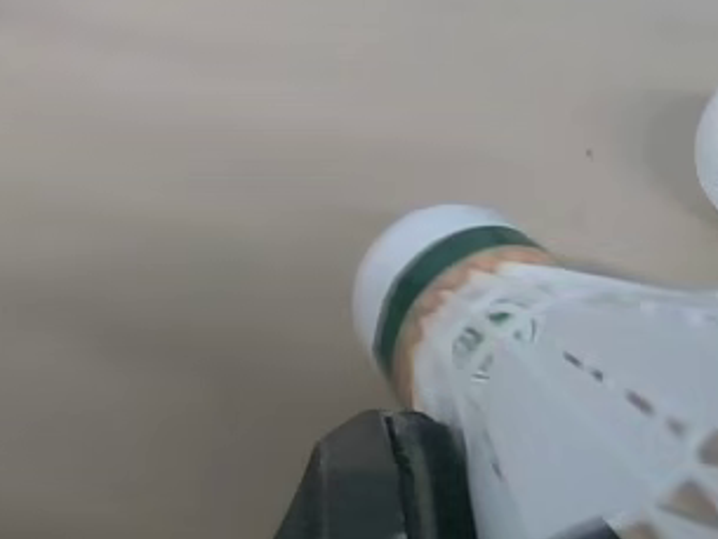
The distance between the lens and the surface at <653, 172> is sixteen centimetres.
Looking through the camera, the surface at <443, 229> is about twelve centimetres away.
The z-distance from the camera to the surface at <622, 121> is seventeen centimetres.
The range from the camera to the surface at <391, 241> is twelve centimetres.
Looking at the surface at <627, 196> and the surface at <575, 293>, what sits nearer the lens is the surface at <575, 293>.
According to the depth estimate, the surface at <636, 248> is fifteen centimetres from the camera.
